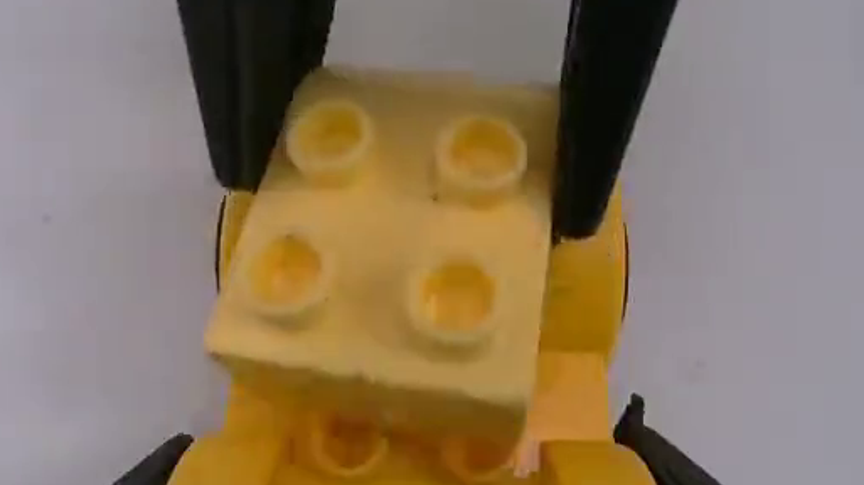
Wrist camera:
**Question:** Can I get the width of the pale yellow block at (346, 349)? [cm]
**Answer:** 3.5 cm

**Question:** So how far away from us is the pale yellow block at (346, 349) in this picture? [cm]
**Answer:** 7.1 cm

